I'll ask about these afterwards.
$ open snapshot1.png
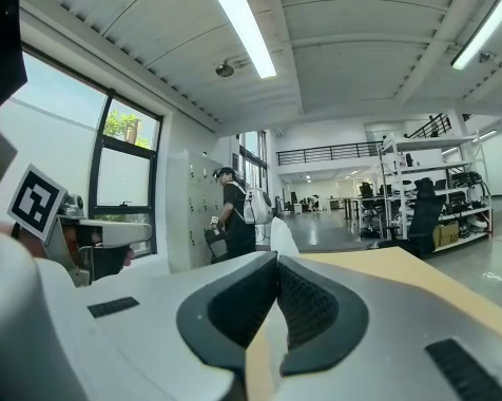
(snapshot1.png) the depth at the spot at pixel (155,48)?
1.23 m.
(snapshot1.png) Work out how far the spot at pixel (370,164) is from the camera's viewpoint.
3.69 m.
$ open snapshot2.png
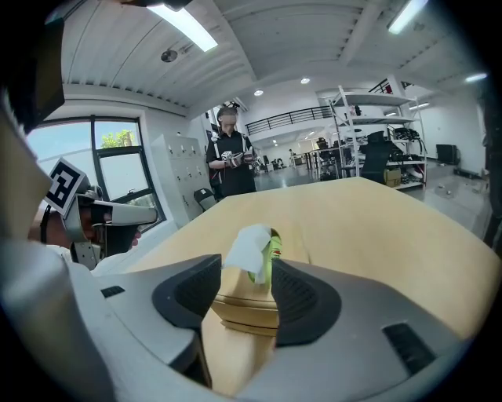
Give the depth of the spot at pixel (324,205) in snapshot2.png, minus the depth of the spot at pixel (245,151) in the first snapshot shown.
-3.88 m.
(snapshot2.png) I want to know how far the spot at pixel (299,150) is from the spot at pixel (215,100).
3.77 m.
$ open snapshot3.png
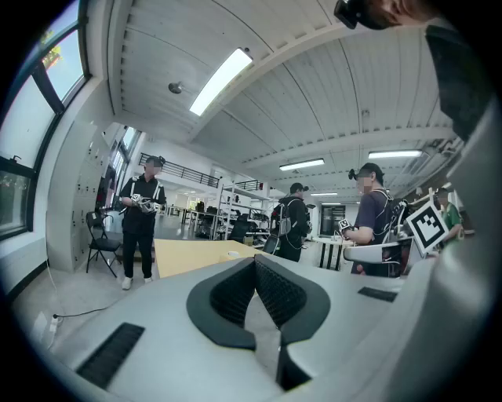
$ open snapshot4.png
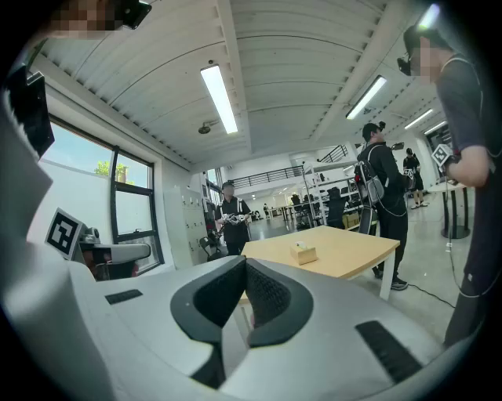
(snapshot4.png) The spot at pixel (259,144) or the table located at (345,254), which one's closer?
The table located at (345,254).
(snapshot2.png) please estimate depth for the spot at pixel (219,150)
1.14 m.
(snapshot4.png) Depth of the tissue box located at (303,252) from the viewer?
0.59 m.
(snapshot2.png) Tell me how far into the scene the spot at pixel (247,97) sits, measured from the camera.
4.65 m.
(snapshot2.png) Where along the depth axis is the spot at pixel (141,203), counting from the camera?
1.76 m.
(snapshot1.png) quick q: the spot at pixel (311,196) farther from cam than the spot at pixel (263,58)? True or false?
True.
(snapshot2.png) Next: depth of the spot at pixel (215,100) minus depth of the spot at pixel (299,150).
-2.48 m.
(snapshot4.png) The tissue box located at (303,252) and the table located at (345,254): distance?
0.25 m.
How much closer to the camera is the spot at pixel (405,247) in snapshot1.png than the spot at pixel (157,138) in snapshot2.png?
0.26 m.
